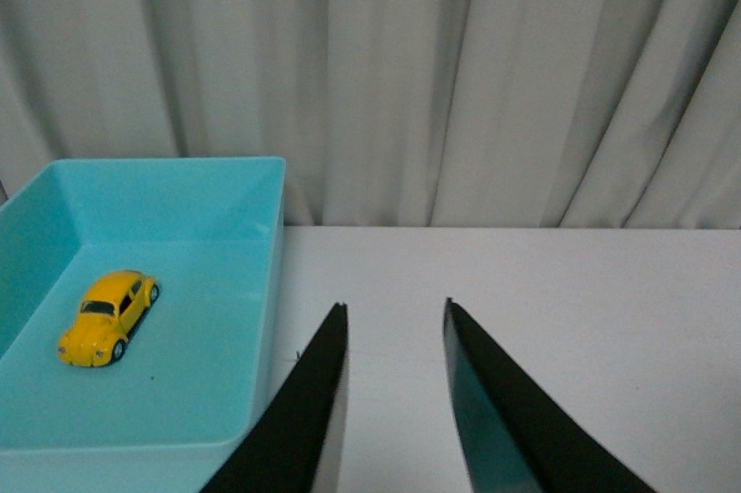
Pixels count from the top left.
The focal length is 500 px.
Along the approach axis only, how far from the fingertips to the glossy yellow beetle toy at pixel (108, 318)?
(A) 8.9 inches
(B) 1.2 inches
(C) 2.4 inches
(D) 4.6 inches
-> A
